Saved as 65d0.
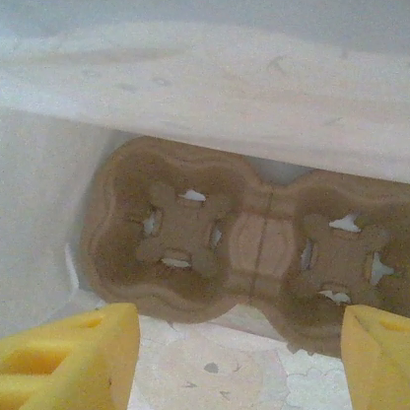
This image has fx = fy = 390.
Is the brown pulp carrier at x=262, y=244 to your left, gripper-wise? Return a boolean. false
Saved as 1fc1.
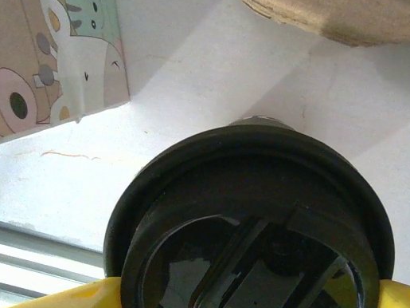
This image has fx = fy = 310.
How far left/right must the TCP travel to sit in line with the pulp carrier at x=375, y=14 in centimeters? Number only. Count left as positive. -3.8
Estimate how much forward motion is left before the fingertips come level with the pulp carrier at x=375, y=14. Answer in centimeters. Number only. 4.0
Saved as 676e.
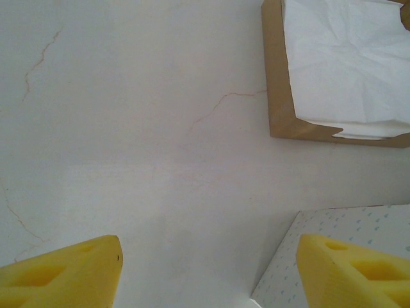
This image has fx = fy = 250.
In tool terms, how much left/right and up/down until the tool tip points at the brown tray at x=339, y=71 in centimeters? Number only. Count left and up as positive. (-16.2, 3.1)
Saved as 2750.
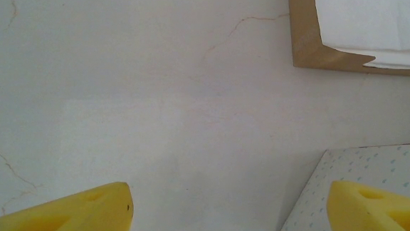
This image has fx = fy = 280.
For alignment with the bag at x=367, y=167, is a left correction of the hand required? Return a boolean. false
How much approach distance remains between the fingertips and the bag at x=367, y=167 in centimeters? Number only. 9.2
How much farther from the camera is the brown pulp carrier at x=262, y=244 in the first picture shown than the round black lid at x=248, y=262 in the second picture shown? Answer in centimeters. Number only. 14.3
